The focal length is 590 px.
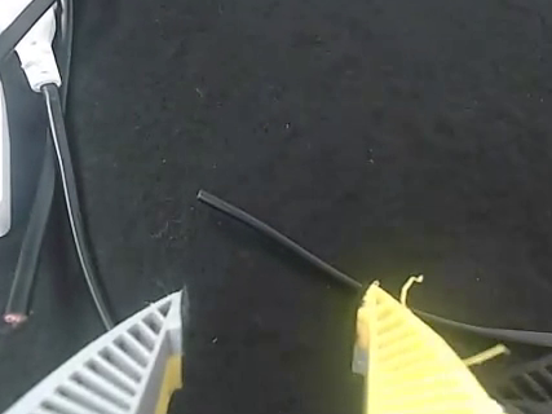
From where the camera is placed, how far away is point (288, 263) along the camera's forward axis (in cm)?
18.8

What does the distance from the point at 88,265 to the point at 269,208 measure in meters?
0.06

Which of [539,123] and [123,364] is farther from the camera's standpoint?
[539,123]

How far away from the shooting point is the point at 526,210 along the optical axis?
223 millimetres

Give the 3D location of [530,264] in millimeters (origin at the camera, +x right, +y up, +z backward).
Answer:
(89, -20, -213)

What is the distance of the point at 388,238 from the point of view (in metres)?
0.20

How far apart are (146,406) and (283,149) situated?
120mm

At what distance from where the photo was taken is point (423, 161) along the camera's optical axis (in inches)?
8.66

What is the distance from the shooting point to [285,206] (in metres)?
0.20

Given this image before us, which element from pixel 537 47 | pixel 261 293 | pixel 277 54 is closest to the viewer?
pixel 261 293

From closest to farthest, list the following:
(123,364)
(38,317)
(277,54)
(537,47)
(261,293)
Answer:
(123,364)
(38,317)
(261,293)
(277,54)
(537,47)

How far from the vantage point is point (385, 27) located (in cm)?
24.5

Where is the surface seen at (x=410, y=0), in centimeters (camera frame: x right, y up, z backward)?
(5.8, 8.9, -25.6)

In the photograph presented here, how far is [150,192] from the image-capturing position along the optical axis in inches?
7.27

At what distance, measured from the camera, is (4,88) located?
0.18 meters

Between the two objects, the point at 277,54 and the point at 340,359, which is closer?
the point at 340,359

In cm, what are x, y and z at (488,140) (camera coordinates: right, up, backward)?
(8.2, 2.6, -23.3)

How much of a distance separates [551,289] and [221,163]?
12.2cm

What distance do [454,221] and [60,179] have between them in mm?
134

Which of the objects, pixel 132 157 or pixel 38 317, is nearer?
pixel 38 317

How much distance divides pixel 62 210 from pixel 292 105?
90 mm

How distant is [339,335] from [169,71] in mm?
107

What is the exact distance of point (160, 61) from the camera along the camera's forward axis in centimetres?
20.7
